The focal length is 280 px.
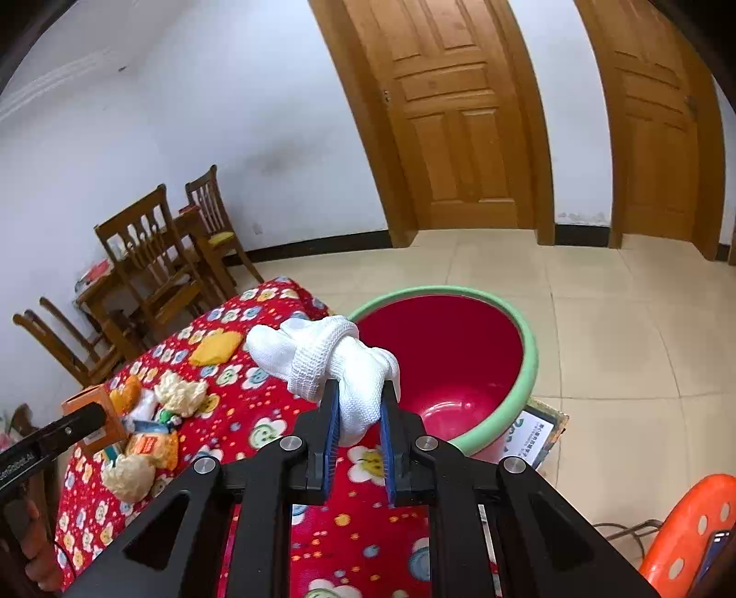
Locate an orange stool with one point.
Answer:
(690,534)

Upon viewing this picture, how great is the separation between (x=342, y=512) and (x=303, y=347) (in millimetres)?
124

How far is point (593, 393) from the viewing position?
0.62 m

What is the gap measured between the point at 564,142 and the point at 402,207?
1033mm

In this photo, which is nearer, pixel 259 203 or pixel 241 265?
pixel 259 203

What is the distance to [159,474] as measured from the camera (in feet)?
0.69

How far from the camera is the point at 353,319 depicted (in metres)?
0.37

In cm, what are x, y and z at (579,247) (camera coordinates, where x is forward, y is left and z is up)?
(116.9, -117.8, 36.7)

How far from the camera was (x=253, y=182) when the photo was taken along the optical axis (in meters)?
1.81

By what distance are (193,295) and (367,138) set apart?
1233 mm

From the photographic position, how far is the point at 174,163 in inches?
75.54

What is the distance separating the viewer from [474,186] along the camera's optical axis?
1.47 meters

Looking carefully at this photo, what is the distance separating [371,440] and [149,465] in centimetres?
23.4

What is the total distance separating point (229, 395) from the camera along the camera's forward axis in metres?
0.28

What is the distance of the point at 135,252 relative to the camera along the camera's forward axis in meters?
0.94

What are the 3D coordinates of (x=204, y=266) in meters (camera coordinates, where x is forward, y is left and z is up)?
(1.439, 0.907, 0.279)

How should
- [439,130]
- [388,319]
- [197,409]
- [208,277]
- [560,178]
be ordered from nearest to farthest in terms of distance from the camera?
[197,409]
[388,319]
[560,178]
[439,130]
[208,277]

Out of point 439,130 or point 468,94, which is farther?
point 439,130
